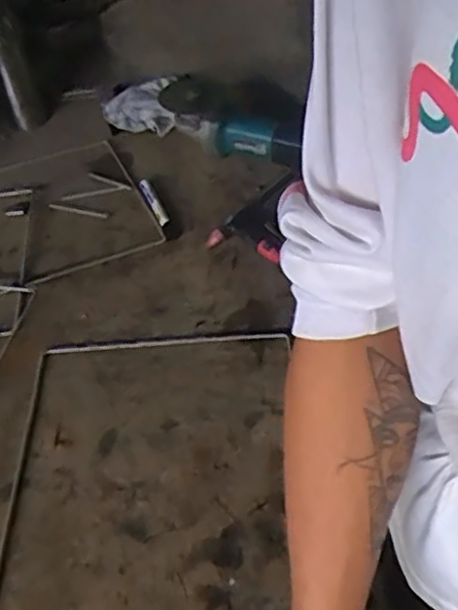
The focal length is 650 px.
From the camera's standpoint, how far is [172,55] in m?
1.474

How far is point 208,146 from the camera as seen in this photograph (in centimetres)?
108.3

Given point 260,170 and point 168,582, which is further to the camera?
point 260,170

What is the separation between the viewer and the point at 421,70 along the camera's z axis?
23.5 cm

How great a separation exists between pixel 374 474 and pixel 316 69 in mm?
213

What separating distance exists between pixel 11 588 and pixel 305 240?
462mm

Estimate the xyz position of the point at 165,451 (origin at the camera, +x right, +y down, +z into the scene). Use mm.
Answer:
(-67, 154, 681)

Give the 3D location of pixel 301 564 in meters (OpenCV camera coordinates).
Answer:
(0.043, 0.153, 0.373)

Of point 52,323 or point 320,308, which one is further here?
point 52,323

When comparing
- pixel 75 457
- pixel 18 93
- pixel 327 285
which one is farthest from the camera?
pixel 18 93

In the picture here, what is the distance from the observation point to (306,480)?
0.363 metres

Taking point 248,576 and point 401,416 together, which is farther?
point 248,576

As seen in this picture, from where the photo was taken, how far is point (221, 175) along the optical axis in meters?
1.030

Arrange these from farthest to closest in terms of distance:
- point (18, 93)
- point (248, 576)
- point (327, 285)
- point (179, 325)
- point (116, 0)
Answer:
point (116, 0) → point (18, 93) → point (179, 325) → point (248, 576) → point (327, 285)

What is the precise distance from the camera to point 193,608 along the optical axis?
1.854 ft

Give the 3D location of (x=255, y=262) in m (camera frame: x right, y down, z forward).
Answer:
(0.035, -0.056, 0.876)

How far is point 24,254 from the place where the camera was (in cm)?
91.9

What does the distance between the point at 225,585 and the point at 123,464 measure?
0.166m

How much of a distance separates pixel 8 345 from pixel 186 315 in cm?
21.9

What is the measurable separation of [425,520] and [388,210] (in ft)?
0.777

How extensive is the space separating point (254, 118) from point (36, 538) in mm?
711

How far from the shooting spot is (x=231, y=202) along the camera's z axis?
3.213ft

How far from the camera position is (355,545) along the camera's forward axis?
0.360 m
